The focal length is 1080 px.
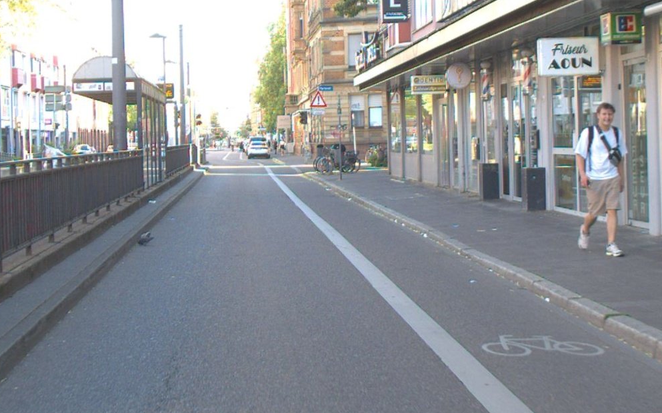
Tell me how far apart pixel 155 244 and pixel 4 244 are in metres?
6.29

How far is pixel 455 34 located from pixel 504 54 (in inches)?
56.7

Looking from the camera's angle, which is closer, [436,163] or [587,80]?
[587,80]

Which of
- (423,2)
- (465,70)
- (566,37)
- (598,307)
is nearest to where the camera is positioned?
(598,307)

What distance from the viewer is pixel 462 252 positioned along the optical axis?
14880 mm

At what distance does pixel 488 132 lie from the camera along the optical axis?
79.2 ft

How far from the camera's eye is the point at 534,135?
2079cm

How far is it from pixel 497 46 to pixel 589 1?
847 centimetres

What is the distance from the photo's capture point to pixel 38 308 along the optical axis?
8860 millimetres

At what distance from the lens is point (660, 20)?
1409 centimetres

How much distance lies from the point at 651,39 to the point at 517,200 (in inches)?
310

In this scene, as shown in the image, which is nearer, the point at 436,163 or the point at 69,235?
the point at 69,235

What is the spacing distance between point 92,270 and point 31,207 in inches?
39.2

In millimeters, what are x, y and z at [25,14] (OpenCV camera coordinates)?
(-17308, -10327, 59607)

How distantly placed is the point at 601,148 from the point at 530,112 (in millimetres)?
7695

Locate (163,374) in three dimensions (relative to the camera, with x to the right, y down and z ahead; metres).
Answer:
(-1.12, 1.07, 7.22)

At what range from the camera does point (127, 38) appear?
74.1 ft

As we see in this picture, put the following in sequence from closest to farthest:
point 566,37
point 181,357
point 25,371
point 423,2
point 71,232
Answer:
point 25,371, point 181,357, point 71,232, point 566,37, point 423,2

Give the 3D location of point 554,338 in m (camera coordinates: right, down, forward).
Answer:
(1.71, 0.96, 8.50)

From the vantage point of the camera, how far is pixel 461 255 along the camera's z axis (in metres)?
14.5

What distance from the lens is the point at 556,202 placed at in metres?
19.4

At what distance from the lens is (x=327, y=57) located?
68262mm
